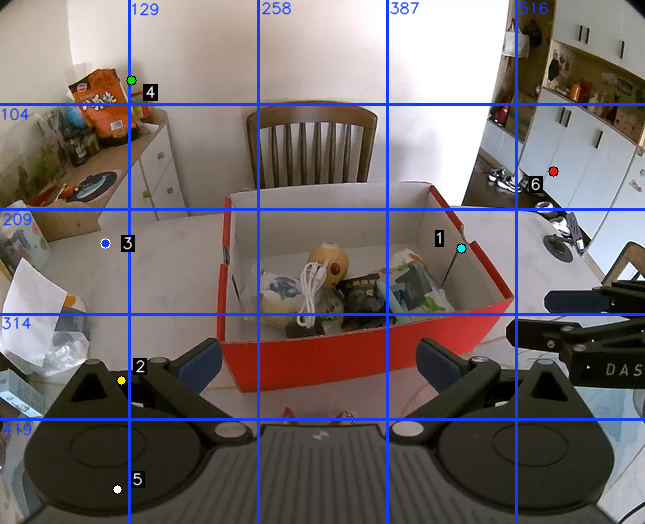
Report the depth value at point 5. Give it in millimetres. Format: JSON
{"result_mm": 34}
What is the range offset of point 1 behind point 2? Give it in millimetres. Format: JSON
{"result_mm": 260}
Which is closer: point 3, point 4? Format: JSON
{"result": "point 3"}
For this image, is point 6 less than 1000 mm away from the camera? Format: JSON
{"result": false}
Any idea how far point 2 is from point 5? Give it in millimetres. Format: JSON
{"result_mm": 51}
